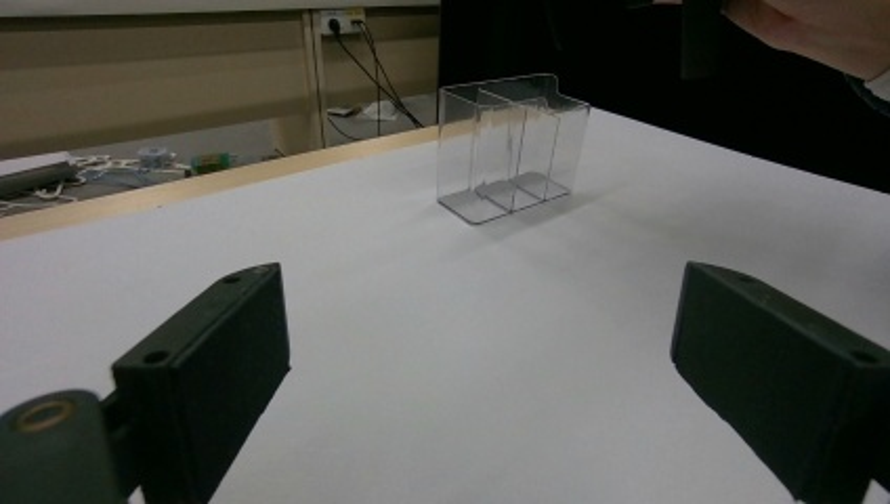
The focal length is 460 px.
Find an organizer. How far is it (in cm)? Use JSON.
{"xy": [511, 124], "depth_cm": 35.9}
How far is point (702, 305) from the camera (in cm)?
9.1
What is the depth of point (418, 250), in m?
0.36
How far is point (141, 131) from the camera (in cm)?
145.2
